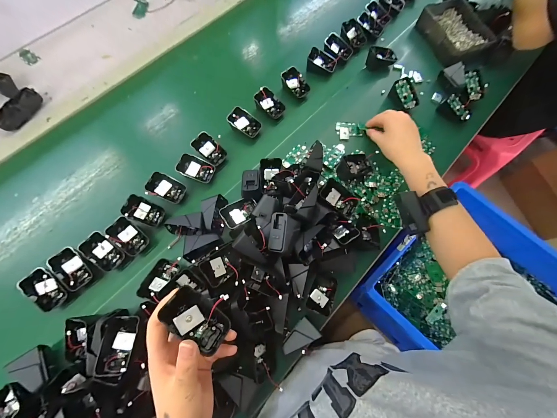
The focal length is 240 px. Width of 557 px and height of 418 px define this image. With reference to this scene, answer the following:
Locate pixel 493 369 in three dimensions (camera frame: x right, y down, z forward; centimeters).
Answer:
(20.6, 15.3, 22.9)

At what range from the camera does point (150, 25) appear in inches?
25.94

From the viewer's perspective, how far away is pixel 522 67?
1.994ft

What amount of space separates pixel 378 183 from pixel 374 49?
1.092 ft

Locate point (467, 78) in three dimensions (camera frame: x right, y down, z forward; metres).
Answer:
(0.437, -0.302, 0.553)

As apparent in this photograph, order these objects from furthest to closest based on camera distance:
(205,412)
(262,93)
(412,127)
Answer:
(262,93) > (412,127) > (205,412)

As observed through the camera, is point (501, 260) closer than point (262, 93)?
Yes

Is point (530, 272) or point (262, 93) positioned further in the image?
point (530, 272)

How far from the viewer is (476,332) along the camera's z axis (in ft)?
0.870

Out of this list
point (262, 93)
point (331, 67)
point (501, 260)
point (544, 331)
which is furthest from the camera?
point (331, 67)

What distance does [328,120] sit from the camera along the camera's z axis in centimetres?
54.6

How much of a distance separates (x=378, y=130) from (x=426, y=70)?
270 mm

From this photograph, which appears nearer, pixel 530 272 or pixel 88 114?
pixel 88 114

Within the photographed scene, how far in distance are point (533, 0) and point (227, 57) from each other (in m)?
0.709

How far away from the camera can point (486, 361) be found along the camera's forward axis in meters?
0.240

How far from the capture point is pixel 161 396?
237mm

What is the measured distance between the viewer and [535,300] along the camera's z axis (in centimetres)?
25.2

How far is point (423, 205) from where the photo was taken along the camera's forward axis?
389 millimetres

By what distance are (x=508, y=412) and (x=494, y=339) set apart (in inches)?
3.70

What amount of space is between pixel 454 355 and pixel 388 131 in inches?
14.21

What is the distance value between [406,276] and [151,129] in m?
0.790

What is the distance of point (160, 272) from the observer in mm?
415

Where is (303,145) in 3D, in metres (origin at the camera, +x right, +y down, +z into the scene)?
(0.055, -0.138, 0.518)
